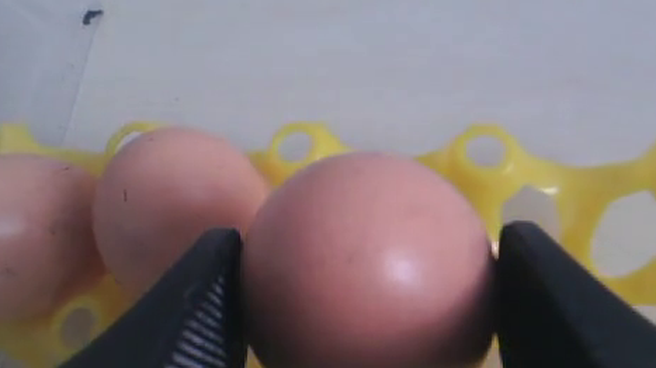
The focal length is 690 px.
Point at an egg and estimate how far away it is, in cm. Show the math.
Pixel: (367, 263)
Endpoints: (242, 290), (490, 290)
Apparent size = 490 − 242 = 248 px
Actual size ≈ 3.7 cm
Depth = focal length × actual size ÷ apparent size = 690 × 3.7 ÷ 248 = 10.3 cm
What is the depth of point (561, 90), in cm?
22.3
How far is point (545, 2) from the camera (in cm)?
23.8
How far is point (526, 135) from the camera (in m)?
0.219
